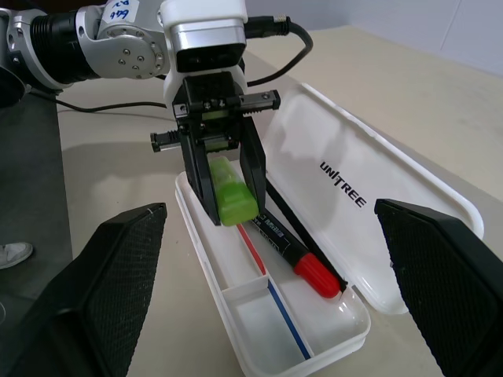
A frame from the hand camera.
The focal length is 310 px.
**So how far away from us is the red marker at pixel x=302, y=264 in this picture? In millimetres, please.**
~224 mm.

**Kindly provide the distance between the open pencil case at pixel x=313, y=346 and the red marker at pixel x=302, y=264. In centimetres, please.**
~5.4 cm.

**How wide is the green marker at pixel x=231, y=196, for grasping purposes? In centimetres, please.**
~2.1 cm.

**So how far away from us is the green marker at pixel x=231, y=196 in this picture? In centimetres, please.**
~19.5 cm.

